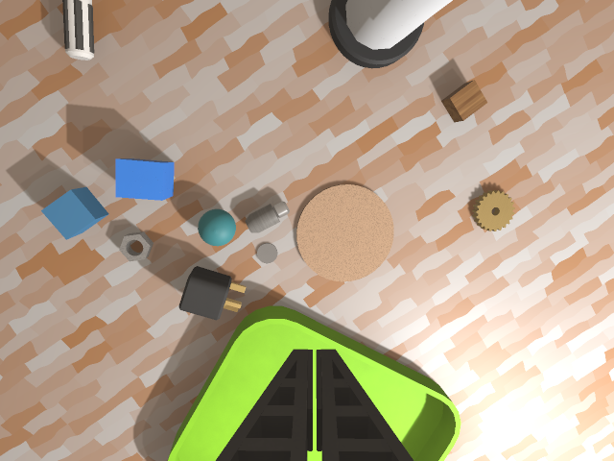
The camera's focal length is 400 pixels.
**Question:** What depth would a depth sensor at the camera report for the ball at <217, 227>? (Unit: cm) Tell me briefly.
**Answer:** The z-distance from the camera to the ball at <217, 227> is 37.0 cm.

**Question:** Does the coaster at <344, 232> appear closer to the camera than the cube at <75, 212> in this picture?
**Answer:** No.

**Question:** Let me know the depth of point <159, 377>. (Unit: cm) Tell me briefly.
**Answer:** From the lens, point <159, 377> is about 42.9 cm away.

